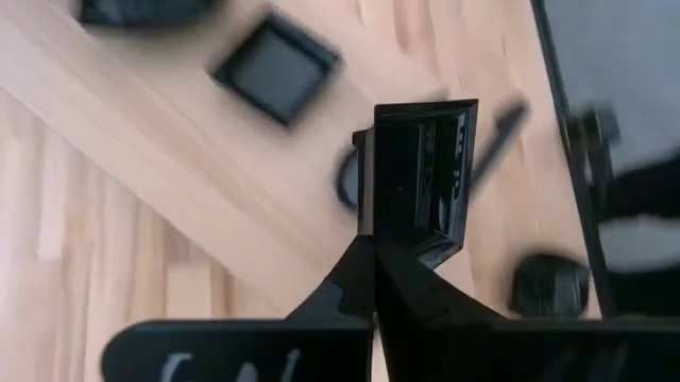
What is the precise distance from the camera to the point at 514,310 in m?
0.358

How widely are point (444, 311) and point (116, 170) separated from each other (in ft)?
0.726

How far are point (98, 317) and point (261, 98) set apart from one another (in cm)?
27.6

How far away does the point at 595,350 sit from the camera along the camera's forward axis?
0.113 ft

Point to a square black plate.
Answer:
[418,174]

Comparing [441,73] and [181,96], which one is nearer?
[181,96]

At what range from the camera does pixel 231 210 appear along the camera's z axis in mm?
216

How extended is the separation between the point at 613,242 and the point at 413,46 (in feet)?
1.159

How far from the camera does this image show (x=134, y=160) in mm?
214

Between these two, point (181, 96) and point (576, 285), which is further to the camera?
point (576, 285)

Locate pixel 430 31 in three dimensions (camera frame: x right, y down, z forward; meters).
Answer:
(0.114, -0.211, 0.442)

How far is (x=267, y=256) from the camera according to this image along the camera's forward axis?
0.213m

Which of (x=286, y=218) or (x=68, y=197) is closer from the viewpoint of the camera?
(x=286, y=218)

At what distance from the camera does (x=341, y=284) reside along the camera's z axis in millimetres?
72

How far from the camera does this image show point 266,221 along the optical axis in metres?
0.217

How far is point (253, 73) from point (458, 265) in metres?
0.291

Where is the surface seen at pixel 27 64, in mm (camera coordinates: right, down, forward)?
(-202, -84, 219)

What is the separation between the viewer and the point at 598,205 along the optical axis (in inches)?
16.31
